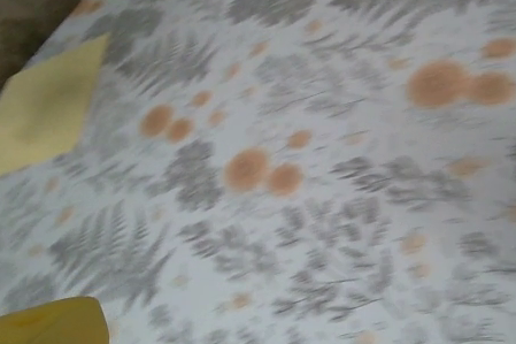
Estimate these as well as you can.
how far is the sheet at (386, 112) away from the gripper tips
[a] 0.19 metres [b] 0.28 metres
Answer:
b
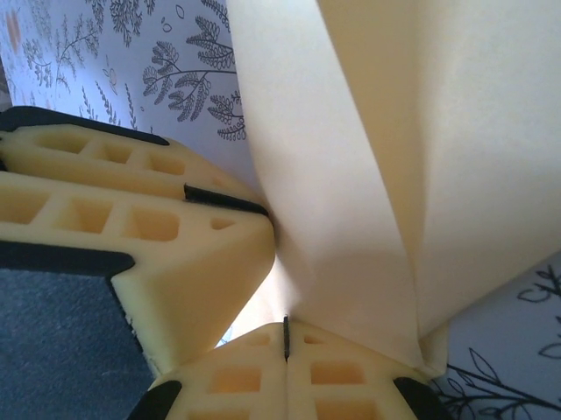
how far is the paper at (401, 118) away from the gripper tips
[a] 0.02 metres [b] 0.07 metres [c] 0.11 metres [d] 0.04 metres
Answer:
b
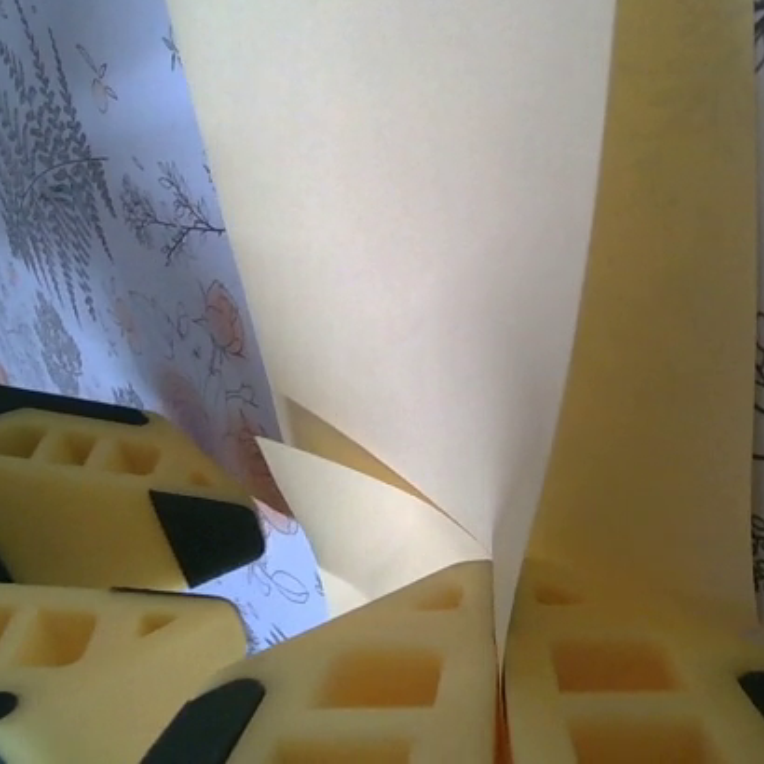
how far is the thin pale-yellow paper sheet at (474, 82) away from the gripper tips
[a] 0.10 metres [b] 0.15 metres [c] 0.06 metres
Answer:
c
